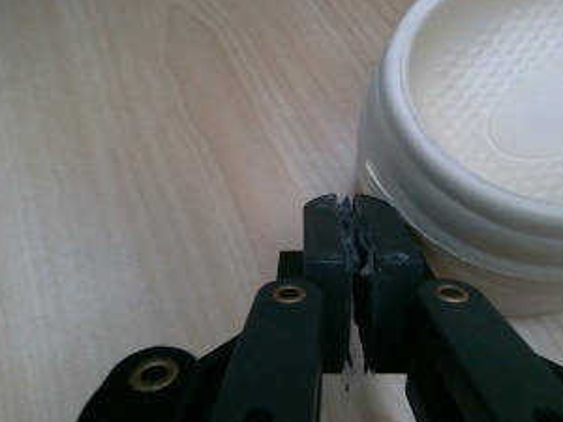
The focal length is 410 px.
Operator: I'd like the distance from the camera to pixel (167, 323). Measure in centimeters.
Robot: The depth is 12.3cm.
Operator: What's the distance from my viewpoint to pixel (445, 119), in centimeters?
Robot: It's roughly 9.8cm from the lens.
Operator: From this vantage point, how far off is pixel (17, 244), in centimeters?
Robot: I'd estimate 14.0cm.
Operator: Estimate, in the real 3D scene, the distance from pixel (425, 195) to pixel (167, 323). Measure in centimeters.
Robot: That's roughly 8.2cm.
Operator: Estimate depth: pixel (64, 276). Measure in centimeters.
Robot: The depth is 13.3cm.
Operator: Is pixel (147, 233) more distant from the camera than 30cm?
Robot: no
